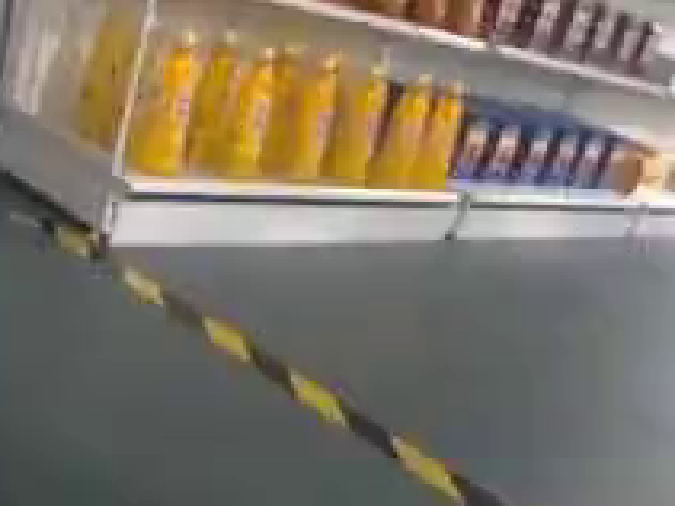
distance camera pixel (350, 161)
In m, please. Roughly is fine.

2.1

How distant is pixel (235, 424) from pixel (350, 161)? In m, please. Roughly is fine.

1.0

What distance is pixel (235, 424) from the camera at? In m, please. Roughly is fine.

1.2

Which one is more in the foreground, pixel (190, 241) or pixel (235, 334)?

pixel (235, 334)

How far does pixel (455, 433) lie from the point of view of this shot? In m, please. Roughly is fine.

1.3

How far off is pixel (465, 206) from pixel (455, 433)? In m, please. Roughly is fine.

1.2

